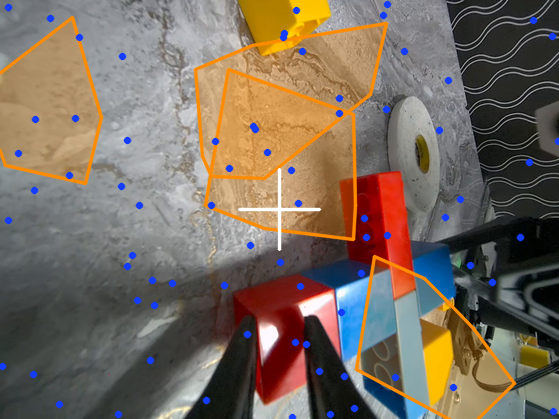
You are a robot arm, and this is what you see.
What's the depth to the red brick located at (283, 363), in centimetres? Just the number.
9.4

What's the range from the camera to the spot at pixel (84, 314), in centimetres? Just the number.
8.3

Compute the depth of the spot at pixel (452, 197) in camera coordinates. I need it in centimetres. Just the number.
35.2

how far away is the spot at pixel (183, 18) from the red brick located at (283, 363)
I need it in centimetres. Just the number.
14.7

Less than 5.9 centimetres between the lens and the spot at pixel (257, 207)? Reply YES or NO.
NO

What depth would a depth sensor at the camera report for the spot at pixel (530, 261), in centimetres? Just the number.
11.3

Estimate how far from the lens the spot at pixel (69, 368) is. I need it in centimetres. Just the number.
8.0

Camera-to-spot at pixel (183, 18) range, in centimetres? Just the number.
10.6

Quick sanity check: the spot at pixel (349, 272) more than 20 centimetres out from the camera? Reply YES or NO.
NO

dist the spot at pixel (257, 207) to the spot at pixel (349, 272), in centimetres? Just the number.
5.9

